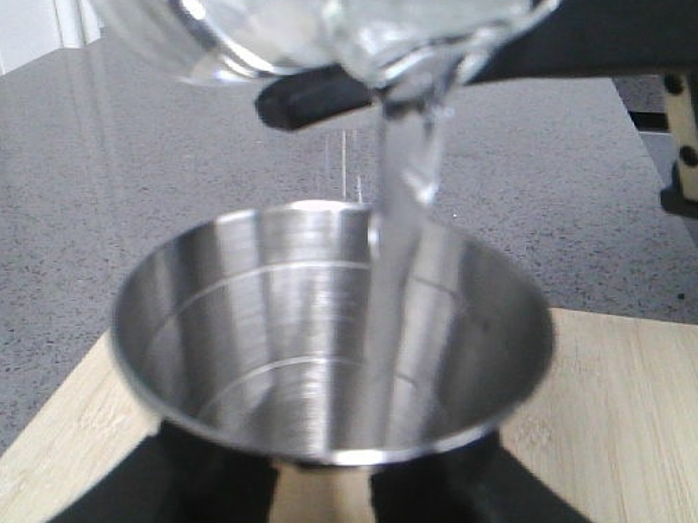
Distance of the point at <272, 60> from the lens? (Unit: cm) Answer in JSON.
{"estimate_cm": 9.0}
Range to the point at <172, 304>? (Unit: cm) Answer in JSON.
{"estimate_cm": 8.6}
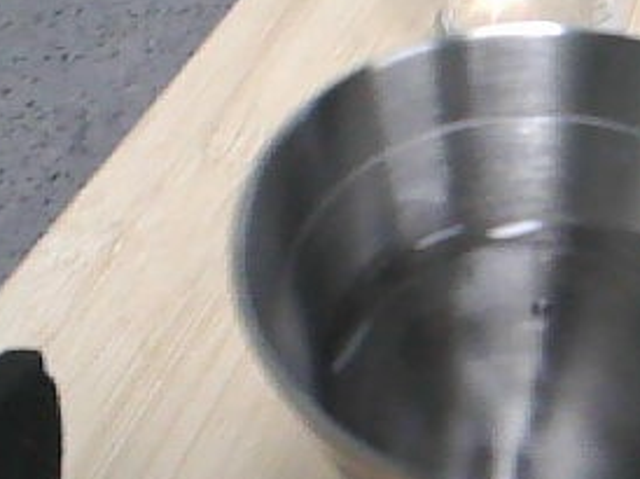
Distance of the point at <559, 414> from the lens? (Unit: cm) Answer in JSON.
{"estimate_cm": 11.2}
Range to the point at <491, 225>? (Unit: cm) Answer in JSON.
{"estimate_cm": 10.5}
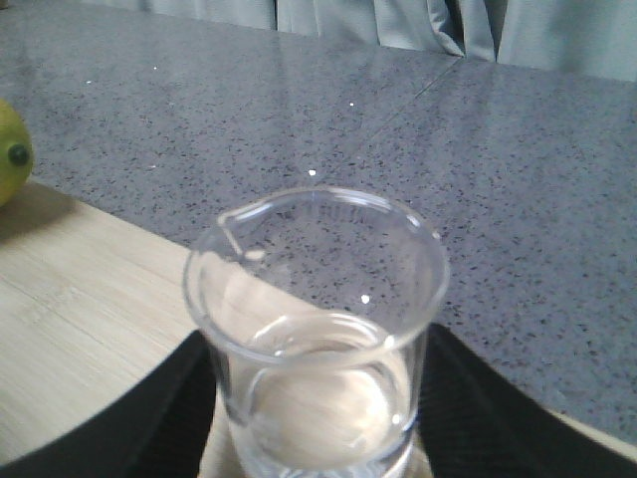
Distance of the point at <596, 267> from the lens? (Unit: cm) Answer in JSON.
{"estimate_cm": 20.3}
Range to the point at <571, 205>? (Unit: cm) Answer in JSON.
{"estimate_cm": 23.9}
